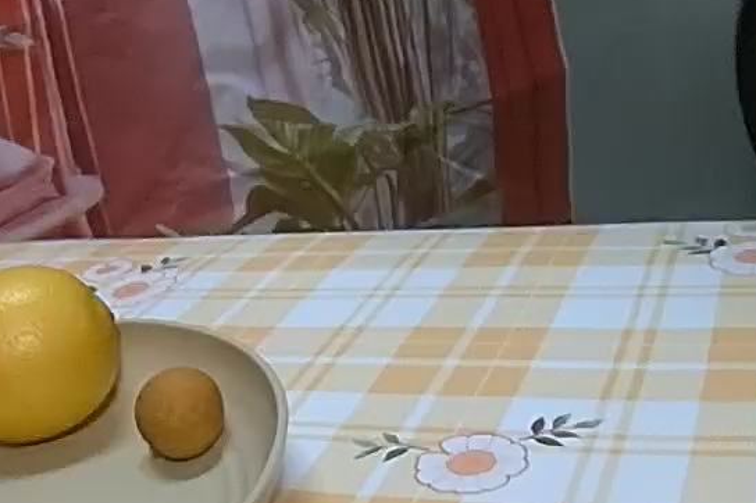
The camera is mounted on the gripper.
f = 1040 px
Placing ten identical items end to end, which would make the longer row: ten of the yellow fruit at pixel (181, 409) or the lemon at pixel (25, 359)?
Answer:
The lemon.
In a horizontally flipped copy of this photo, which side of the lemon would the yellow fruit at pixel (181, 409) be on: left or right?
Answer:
Left.
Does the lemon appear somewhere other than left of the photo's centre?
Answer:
No.
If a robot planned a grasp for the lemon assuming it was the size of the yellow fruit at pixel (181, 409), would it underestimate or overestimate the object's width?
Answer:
Underestimate.
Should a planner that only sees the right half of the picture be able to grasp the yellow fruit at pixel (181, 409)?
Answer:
No.
